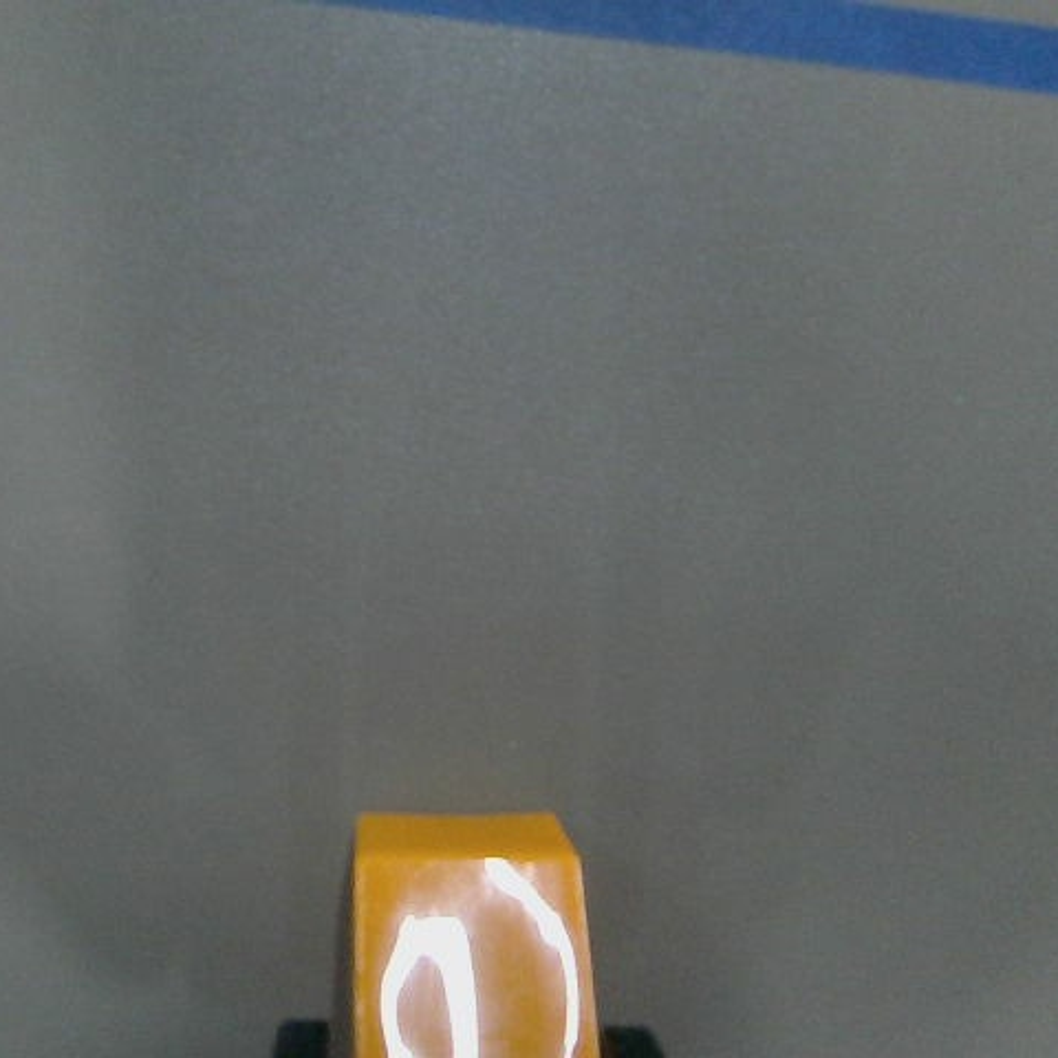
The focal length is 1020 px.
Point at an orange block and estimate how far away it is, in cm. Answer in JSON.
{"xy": [470, 937], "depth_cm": 13.3}
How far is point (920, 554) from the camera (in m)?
0.159
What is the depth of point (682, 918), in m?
0.160
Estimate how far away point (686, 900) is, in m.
0.160
